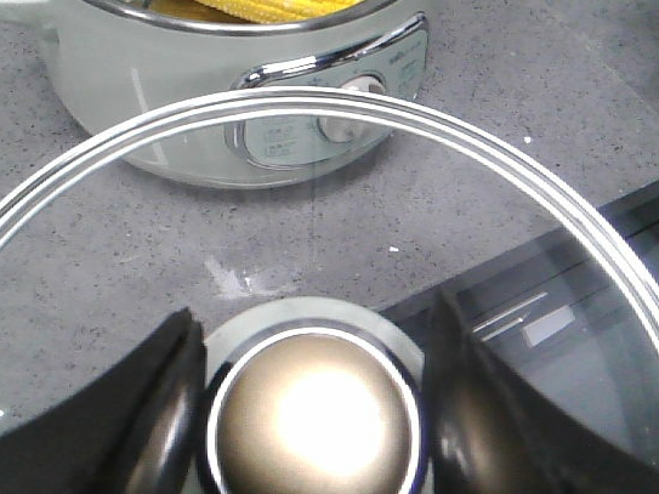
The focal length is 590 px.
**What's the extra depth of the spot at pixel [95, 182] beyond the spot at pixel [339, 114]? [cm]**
17.7

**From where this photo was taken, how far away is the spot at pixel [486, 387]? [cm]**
9.4

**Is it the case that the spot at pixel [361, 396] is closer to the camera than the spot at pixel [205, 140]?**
yes

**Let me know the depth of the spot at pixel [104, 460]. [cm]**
7.2

